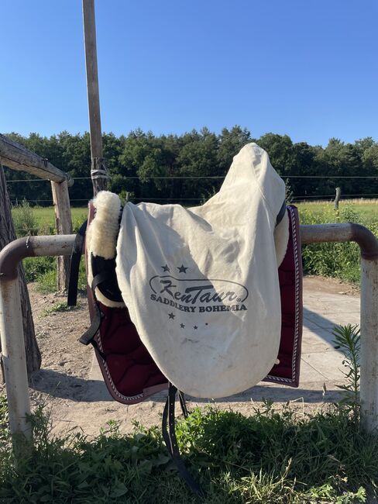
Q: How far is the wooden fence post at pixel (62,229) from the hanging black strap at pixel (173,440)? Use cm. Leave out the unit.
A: 317
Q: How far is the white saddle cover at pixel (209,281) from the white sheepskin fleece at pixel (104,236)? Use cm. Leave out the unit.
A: 30
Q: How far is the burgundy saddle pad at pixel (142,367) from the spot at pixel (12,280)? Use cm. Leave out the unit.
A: 45
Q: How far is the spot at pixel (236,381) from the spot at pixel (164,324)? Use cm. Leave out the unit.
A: 22
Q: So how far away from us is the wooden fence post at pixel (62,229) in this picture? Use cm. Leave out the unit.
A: 440
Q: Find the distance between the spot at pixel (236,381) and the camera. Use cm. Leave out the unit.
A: 122
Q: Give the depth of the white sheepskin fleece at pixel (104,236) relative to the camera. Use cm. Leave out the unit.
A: 134
